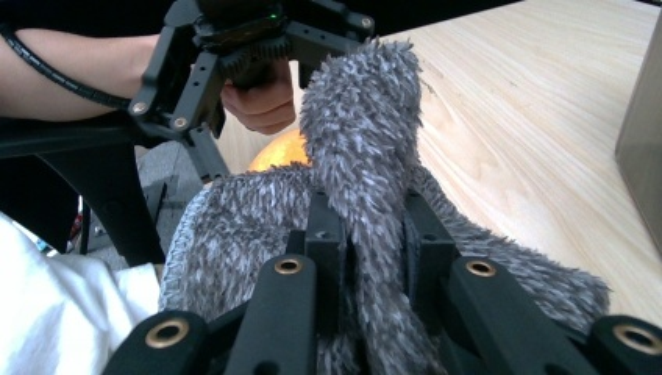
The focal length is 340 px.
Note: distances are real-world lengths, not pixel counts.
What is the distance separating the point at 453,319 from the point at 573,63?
0.43 metres

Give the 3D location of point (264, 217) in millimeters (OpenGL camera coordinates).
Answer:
(-19, -9, -96)

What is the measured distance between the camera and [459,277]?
2.61 inches

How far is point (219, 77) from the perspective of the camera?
0.621ft

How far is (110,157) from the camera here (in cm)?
40.1

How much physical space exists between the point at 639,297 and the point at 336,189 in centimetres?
20.7

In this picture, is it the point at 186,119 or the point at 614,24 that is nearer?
the point at 186,119

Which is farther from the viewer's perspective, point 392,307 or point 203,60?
point 203,60

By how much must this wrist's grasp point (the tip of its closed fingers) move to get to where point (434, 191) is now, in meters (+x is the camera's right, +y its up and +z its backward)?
(0.028, 0.005, -0.008)

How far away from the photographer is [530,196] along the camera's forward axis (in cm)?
25.4

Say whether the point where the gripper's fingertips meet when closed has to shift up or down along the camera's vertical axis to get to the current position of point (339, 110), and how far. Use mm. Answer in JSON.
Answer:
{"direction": "up", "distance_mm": 27}

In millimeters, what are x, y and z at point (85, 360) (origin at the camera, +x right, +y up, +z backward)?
(-178, -125, -243)

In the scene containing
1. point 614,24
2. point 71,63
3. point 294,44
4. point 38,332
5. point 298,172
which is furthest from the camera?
point 614,24

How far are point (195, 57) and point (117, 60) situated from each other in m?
0.15

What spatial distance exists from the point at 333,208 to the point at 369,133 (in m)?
0.02

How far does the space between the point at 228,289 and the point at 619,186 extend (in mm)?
287

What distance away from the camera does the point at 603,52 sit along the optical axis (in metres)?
0.39

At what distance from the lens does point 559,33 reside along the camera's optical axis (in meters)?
0.44

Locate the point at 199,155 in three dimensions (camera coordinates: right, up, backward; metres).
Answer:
(-0.062, 0.015, -0.159)

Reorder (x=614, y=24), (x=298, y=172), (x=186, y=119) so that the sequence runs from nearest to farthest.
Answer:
(x=298, y=172) → (x=186, y=119) → (x=614, y=24)

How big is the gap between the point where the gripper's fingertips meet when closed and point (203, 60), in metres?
0.13

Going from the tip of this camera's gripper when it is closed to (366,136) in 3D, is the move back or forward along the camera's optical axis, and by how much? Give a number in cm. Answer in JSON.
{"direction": "back", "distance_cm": 2.6}

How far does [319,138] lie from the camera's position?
9.0 centimetres

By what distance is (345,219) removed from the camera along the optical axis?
0.08 m

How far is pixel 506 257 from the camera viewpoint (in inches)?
3.52

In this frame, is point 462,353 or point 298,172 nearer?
point 462,353

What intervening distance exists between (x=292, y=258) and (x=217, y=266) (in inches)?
0.94
